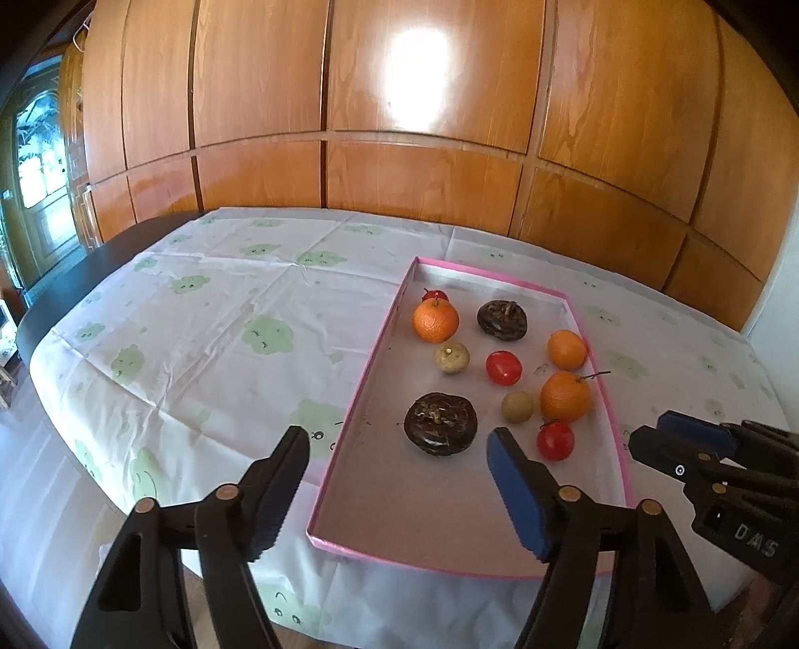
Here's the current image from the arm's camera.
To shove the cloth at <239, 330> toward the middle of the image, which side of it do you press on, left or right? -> left
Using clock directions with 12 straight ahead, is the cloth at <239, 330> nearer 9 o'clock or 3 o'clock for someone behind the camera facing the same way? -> 9 o'clock
